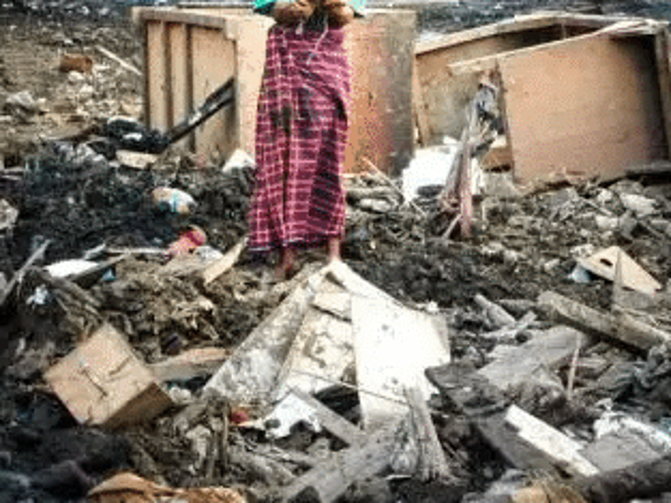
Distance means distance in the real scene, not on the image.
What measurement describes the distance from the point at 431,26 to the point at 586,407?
17.8 meters

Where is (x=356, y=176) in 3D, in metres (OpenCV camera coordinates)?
(0.13, -0.45, 9.11)

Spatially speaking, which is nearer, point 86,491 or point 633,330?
point 86,491

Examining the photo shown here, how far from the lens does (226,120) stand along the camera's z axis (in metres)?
9.41

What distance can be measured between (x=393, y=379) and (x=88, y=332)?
1174mm

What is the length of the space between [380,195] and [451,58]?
1.64 meters

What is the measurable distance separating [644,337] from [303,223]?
1735 mm

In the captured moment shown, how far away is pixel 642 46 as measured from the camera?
9.10 m

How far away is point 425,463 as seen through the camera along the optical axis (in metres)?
4.70

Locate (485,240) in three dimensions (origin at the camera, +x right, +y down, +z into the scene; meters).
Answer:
(0.77, -0.05, 7.79)

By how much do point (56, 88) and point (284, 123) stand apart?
831 centimetres

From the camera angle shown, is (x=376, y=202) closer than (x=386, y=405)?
No

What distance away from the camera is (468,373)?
5470 mm

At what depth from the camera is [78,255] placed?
7147mm

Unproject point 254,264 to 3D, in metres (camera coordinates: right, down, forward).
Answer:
(-0.39, 0.06, 7.20)

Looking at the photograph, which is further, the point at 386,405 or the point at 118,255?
the point at 118,255

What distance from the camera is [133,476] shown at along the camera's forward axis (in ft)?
14.7

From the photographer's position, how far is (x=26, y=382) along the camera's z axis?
5495mm

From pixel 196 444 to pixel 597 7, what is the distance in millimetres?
20886

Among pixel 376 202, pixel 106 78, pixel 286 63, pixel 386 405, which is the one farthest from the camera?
pixel 106 78

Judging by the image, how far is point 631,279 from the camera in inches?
275

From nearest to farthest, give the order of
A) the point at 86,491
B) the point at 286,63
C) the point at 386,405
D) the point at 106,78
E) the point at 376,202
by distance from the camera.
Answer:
1. the point at 86,491
2. the point at 386,405
3. the point at 286,63
4. the point at 376,202
5. the point at 106,78

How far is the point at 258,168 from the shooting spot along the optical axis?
6.96 m
